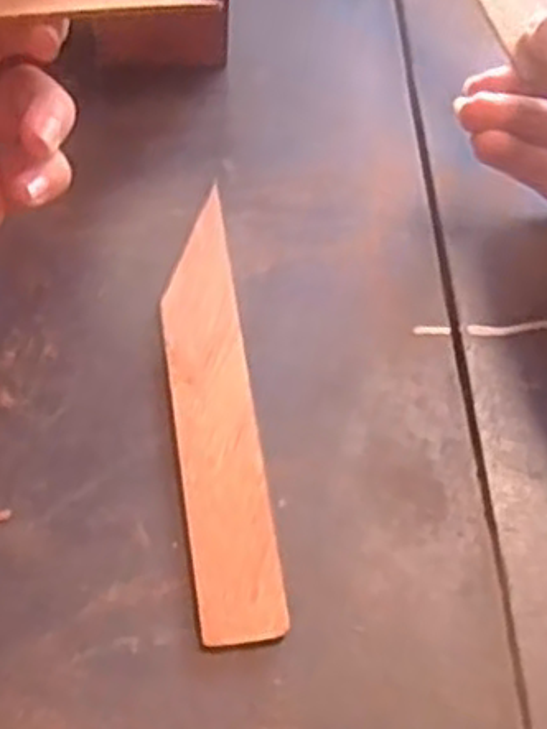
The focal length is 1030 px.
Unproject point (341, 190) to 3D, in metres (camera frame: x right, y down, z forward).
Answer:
(0.027, -0.069, 0.414)

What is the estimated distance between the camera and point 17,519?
33.5 cm

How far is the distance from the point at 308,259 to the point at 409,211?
0.05 meters

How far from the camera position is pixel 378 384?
1.207 feet

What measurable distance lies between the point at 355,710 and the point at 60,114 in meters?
0.21

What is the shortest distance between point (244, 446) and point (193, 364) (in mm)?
37

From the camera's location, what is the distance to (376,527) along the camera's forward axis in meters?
0.34

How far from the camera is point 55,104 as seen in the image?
0.33 m

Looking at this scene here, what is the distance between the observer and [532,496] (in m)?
0.35

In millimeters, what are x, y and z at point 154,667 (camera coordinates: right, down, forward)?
(-37, 95, 314)

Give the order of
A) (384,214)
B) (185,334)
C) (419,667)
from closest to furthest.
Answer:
(419,667)
(185,334)
(384,214)

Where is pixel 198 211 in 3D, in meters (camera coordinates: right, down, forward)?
(-0.029, -0.059, 0.400)

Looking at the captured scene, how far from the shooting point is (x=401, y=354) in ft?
1.23

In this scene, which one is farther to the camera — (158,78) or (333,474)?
(158,78)

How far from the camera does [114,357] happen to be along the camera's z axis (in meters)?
0.37

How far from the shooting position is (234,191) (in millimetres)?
407

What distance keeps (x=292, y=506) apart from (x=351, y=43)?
21.6cm

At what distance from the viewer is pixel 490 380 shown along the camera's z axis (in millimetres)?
371

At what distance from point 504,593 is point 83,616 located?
13.6cm

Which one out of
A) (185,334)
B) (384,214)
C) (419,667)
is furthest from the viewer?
(384,214)

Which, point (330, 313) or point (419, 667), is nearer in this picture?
point (419, 667)

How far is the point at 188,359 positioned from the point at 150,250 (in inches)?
1.98
